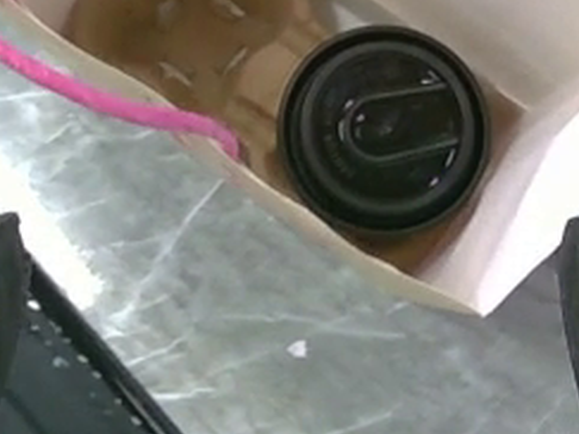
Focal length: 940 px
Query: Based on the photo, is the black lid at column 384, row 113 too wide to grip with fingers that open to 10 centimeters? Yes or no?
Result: No
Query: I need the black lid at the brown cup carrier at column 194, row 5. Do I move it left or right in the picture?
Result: left
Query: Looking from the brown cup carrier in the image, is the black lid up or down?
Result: down
